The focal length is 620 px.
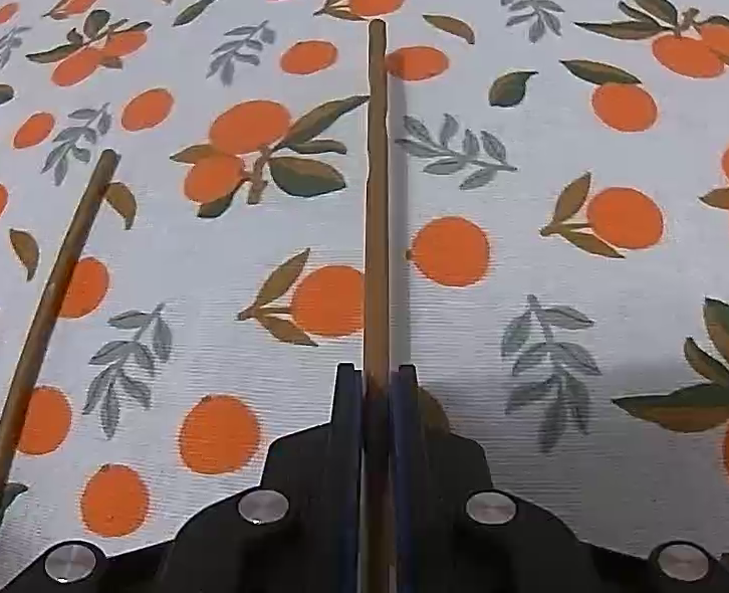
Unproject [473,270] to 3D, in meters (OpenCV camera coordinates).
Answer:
(0.028, -0.006, 0.158)

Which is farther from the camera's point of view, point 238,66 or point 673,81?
point 238,66

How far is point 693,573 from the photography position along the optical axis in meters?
0.066

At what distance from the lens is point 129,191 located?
18.9cm

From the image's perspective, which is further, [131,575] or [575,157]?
[575,157]

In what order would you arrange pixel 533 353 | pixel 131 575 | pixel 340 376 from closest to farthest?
pixel 131 575
pixel 340 376
pixel 533 353

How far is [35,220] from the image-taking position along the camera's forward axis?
0.190 meters

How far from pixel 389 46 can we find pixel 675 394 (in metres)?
0.149

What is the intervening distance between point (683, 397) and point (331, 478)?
0.092m

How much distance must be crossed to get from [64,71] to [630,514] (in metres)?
0.259

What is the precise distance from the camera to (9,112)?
22.4 cm

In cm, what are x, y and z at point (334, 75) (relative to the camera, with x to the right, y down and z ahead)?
(-1.0, -7.5, 20.2)

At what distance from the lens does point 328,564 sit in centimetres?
7.5

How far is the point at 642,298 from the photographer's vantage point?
5.80 inches

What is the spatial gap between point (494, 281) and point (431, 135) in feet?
0.179

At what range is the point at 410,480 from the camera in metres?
0.090

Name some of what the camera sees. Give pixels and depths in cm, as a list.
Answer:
- brown chopstick (377, 198): 17.0 cm

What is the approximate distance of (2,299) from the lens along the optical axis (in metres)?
0.175
